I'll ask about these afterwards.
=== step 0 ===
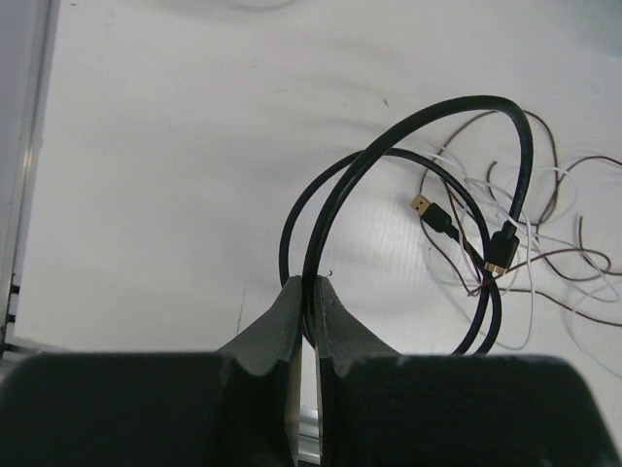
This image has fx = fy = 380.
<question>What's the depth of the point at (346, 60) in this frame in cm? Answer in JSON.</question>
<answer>{"estimate_cm": 30.9}</answer>
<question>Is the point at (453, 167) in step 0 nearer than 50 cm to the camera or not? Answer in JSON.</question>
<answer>{"estimate": true}</answer>
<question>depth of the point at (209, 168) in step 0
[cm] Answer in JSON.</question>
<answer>{"estimate_cm": 32.6}</answer>
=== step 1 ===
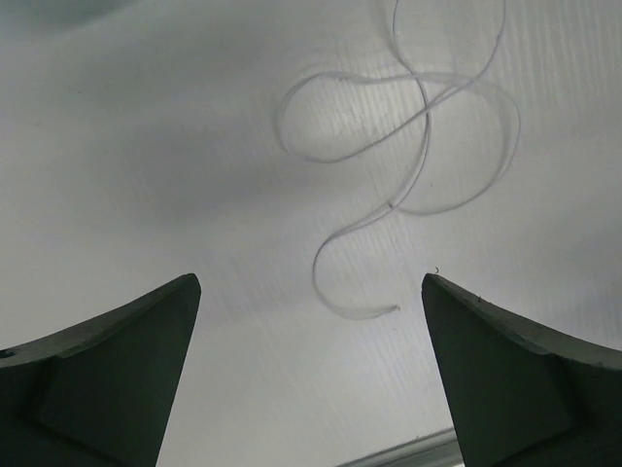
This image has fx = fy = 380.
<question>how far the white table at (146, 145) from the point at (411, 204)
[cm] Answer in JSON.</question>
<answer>{"estimate_cm": 15.9}</answer>
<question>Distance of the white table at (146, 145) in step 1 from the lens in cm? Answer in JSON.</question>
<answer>{"estimate_cm": 21.4}</answer>
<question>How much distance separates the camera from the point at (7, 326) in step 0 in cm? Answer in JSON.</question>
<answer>{"estimate_cm": 36.1}</answer>
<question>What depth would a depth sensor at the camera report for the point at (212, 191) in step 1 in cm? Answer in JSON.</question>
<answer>{"estimate_cm": 22.5}</answer>
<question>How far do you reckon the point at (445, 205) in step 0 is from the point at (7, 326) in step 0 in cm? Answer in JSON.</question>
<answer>{"estimate_cm": 41.9}</answer>
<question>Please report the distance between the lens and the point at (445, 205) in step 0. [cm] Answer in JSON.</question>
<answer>{"estimate_cm": 31.2}</answer>
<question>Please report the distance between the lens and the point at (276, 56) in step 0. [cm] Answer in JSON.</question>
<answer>{"estimate_cm": 31.4}</answer>
